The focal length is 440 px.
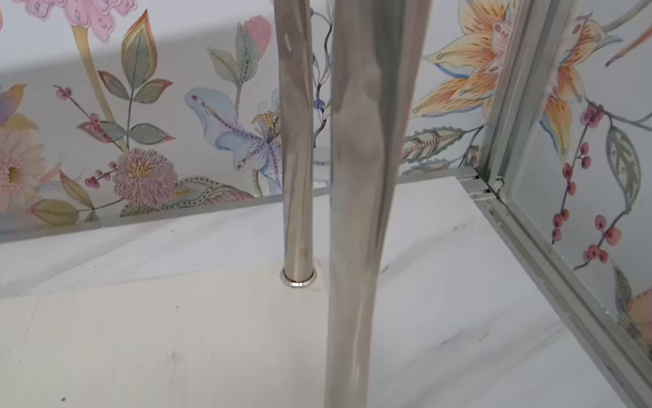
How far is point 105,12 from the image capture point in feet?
1.510

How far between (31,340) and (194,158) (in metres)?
0.317

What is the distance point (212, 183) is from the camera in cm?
60.1

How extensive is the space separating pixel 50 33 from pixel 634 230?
2.033ft

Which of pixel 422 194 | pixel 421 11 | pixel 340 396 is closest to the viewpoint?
pixel 421 11

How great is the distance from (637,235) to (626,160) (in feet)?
0.215

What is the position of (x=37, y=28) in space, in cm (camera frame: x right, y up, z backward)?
(-32.4, 18.9, -44.8)

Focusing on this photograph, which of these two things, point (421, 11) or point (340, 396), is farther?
point (340, 396)

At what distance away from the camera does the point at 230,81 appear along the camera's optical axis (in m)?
0.538

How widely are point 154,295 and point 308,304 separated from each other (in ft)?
0.445

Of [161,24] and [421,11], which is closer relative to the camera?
[421,11]

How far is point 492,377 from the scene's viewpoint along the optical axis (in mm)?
389

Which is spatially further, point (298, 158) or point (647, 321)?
point (647, 321)

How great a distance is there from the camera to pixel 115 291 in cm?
36.2

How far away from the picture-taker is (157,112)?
0.534 metres

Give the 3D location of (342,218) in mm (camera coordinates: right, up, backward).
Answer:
(4, -5, -161)

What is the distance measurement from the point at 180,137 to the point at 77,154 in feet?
0.466

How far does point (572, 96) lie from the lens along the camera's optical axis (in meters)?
0.545

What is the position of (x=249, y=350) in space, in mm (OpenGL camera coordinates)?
(-59, -105, -320)

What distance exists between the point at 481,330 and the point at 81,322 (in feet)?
1.172

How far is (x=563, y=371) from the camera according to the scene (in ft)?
1.310

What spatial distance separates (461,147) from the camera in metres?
0.655

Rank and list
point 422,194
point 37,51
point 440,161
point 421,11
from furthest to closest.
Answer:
point 440,161 → point 422,194 → point 37,51 → point 421,11
